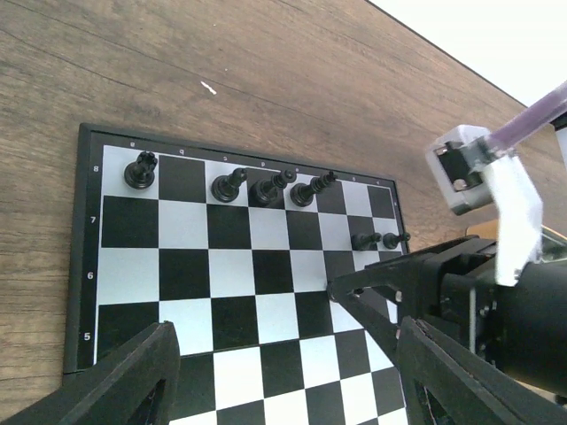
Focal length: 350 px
How far forward until the jaws are level with the small black pawn near column 138, row 173? Use meters.
about 0.125 m
How far forward until the jaws are level with the board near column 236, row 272? Use meters.
about 0.124 m
Relative to where the hand is now, is the board left or right?
left
on the wrist cam picture how far up or down is the small black pawn near column 138, row 173 from where the fingers aim
Use meters.
0.008 m up
If the gripper were to line up with the small black pawn near column 138, row 173, would it shift left or right?
left
